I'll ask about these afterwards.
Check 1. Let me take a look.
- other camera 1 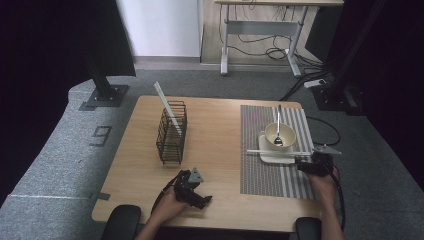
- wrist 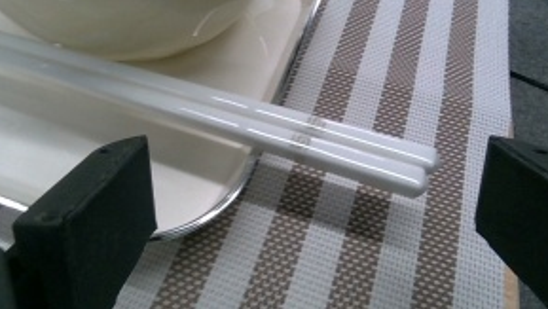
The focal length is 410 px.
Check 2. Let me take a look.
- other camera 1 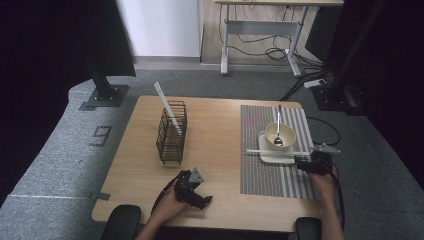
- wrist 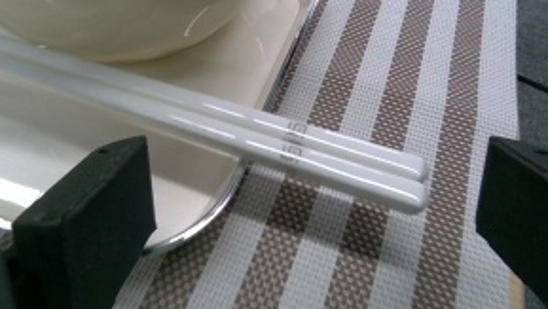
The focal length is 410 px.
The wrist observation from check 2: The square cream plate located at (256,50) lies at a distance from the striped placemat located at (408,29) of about 7 cm.
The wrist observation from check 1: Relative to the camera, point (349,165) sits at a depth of 11 cm.
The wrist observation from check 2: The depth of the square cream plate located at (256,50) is 16 cm.
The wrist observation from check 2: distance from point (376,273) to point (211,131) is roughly 6 cm
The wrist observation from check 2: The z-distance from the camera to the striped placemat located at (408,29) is 17 cm.
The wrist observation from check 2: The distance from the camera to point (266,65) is 15 cm.
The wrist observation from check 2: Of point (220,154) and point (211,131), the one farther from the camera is point (220,154).
